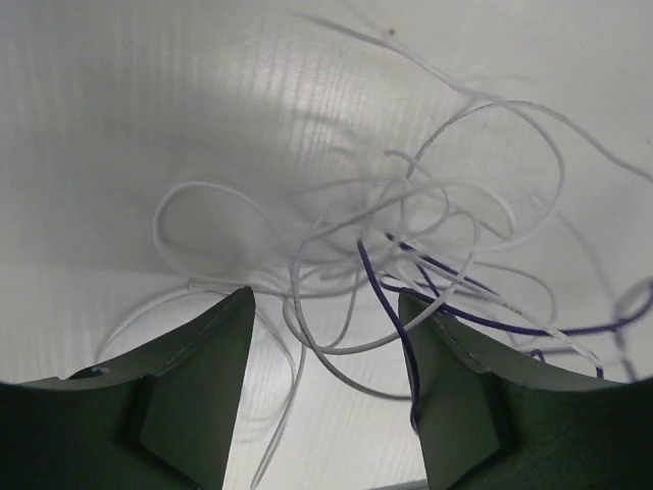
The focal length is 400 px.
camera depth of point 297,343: 7 in
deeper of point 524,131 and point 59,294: Point 524,131
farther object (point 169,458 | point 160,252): Point 160,252
